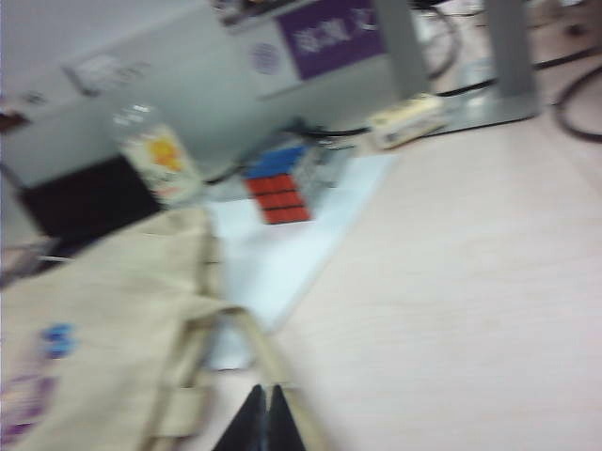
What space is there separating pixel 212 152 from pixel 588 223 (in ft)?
1.610

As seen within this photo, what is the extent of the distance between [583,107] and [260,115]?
0.378 meters

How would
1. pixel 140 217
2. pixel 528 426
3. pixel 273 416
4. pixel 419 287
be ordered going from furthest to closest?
pixel 140 217 > pixel 419 287 > pixel 528 426 > pixel 273 416

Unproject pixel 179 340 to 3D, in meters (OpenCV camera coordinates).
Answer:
(-0.095, 0.087, 0.321)

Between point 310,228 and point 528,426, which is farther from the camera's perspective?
point 310,228

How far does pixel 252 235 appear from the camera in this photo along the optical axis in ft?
1.504

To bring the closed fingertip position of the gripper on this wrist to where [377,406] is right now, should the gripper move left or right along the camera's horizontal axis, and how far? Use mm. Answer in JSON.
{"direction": "right", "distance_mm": 49}

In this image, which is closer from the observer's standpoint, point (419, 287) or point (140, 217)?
point (419, 287)

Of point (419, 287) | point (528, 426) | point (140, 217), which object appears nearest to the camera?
point (528, 426)

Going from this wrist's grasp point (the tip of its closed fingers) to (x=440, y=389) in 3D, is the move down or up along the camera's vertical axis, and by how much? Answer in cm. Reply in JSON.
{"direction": "down", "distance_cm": 5.4}

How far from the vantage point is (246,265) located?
41.4 cm

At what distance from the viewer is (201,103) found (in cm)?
59.2

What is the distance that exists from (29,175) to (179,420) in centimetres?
58.5

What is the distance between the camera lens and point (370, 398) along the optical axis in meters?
0.249

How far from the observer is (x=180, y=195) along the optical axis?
0.564 metres

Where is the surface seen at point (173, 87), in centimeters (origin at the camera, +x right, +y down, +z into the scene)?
(-18.0, -18.5, 58.3)

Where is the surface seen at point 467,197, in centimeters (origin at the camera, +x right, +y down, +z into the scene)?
(13.9, -2.3, 37.2)

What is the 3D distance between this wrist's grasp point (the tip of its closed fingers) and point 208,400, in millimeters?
224

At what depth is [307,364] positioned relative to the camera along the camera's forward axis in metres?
0.288

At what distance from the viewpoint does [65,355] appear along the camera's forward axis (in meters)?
0.340

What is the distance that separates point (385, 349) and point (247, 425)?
8.09 inches

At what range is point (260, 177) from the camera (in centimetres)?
42.7

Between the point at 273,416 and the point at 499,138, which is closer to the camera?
the point at 273,416

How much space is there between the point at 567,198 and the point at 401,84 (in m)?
0.274

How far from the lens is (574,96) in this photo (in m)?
0.449

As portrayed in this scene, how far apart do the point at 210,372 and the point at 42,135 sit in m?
0.519

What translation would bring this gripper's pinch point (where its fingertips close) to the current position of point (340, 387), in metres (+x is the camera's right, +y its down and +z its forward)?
(0.030, 0.063, 0.168)
